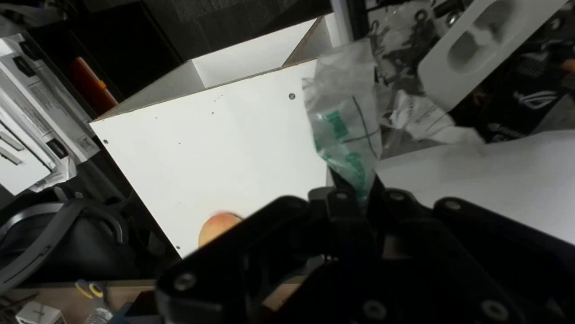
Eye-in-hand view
**Question:** Distance of pixel x=120, y=236 from the lens?
a: 2497 mm b: 1196 mm
**Answer:** b

**Question:** Depth of pixel x=21, y=124 from the viewer?
a: 1260 mm b: 746 mm
**Answer:** b

**Question:** Along the viewing direction, how far away is pixel x=86, y=252?
a: 1100 mm b: 4183 mm c: 2145 mm
**Answer:** a

**Question:** Report the point-to-point distance between pixel x=21, y=124 and pixel x=459, y=182.
a: 1652 mm b: 267 mm c: 490 mm d: 899 mm
**Answer:** d

**Question:** Pixel x=4, y=120 vs pixel x=494, y=168: is the first one farther from the camera?
a: Yes b: No
**Answer:** a

**Question:** How far does the camera sit from pixel x=459, y=182?
a: 199 mm b: 369 mm
**Answer:** a

